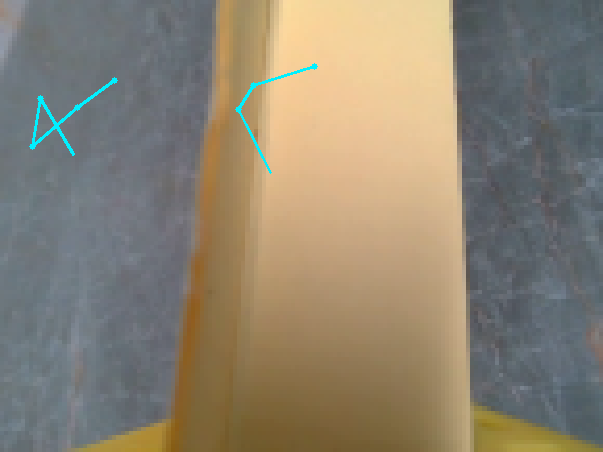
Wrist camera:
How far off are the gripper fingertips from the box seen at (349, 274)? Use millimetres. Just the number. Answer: 49
